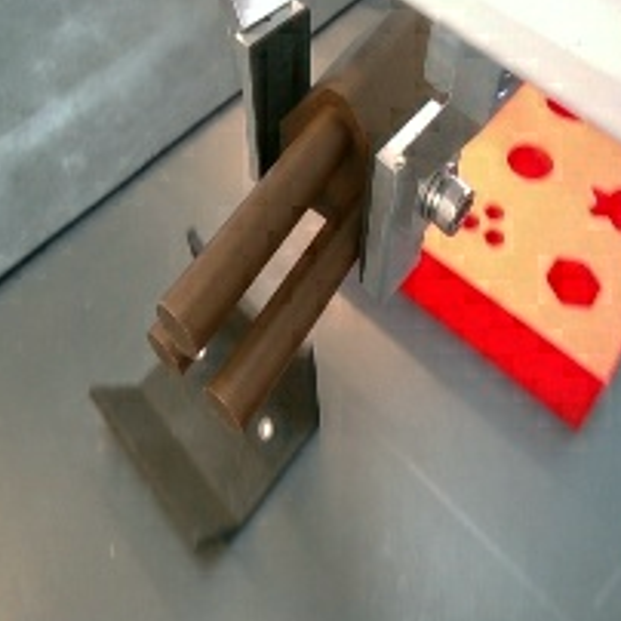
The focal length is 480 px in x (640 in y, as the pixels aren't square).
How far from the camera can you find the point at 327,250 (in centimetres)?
12.4

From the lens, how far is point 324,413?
0.350 metres

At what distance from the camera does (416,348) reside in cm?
37.0

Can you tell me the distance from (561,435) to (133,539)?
0.294 metres

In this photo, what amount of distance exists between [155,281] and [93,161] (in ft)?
0.417

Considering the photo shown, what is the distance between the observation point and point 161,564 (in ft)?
1.012

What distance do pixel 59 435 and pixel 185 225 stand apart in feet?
0.574

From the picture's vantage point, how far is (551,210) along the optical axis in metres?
0.359

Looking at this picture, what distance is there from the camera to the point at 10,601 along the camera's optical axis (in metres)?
0.304

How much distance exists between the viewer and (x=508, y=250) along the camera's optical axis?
13.52 inches

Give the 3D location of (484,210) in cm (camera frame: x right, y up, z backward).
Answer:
(13.2, 5.7, -36.5)

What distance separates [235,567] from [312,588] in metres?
0.050

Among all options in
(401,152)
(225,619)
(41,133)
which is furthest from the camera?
(41,133)

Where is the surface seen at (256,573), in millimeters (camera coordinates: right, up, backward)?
(-34, -124, -302)

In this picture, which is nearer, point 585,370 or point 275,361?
point 275,361

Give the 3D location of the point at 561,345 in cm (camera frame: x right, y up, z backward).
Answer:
(15.9, -1.7, -30.5)

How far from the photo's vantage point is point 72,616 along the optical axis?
0.297 metres

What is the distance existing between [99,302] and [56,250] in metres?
0.076

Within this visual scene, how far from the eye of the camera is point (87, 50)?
0.469m

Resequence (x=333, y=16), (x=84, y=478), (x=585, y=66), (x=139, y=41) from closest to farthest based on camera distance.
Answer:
(x=585, y=66) < (x=84, y=478) < (x=139, y=41) < (x=333, y=16)

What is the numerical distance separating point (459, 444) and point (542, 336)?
0.253 ft

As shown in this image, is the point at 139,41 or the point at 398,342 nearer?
the point at 398,342

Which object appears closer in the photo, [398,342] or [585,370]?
[585,370]
